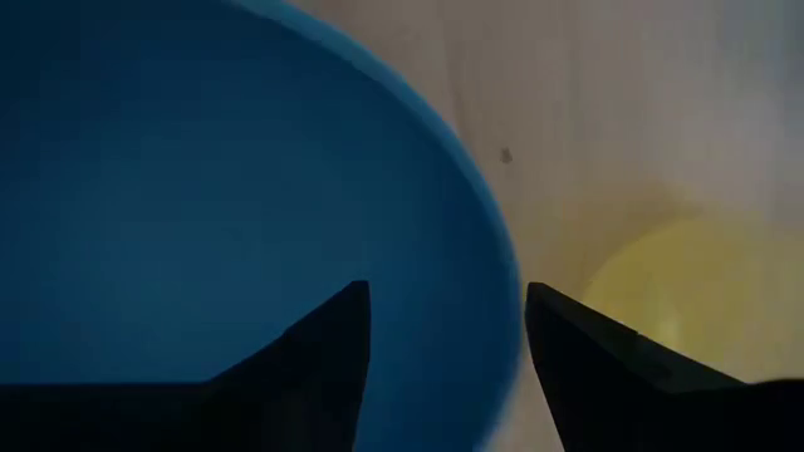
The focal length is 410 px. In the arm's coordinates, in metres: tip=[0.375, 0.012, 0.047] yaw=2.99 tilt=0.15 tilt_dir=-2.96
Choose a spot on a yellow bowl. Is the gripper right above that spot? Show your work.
Yellow bowl: pixel (685, 283)
Going straight down, the gripper lands at: (412, 234)
Gap right in the image ~ 0.130 m
Gap up in the image ~ -0.031 m
Image right, in the arm's axes = (cos(yaw), sin(yaw)) = (cos(2.99), sin(2.99)) = (-0.989, 0.151)
Image up, in the arm's axes = (-sin(yaw), cos(yaw)) = (-0.151, -0.989)
Move = gap right * image right + gap up * image up = 0.130 * (-0.989, 0.151) + (-0.031) * (-0.151, -0.989) = (-0.124, 0.050) m
New position = tip + move = (0.375, 0.012) + (-0.124, 0.050) = (0.251, 0.062) m
Length of the move = sqrt((-0.124)**2 + 0.050**2) = 0.134 m
Lined up (within 0.02 m)? 0.134 >= 0.02, so no
